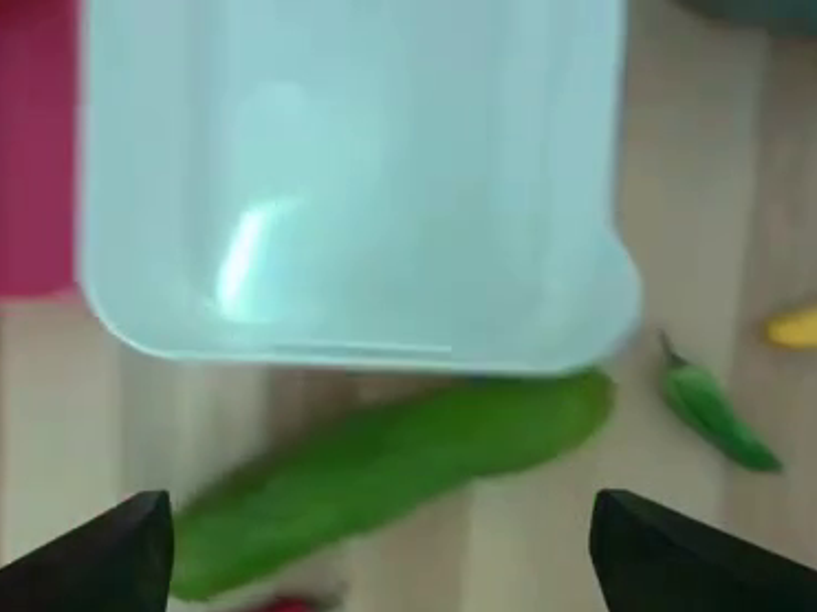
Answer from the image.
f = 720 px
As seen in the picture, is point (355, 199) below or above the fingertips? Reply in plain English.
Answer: Point (355, 199) appears above the fingertips in the picture.
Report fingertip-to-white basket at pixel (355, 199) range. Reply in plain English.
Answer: From the end effector fingertips to the white basket at pixel (355, 199) it is 164 mm.
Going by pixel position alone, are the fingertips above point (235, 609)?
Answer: Yes.
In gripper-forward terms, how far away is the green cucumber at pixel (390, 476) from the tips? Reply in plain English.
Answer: Along the tool axis, the green cucumber at pixel (390, 476) sits beyond the tool tip by 103 mm.
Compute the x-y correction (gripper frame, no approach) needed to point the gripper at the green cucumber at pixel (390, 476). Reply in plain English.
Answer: Aligning the claw with the green cucumber at pixel (390, 476) in the gripper's frame takes 12 mm right and 40 mm down.
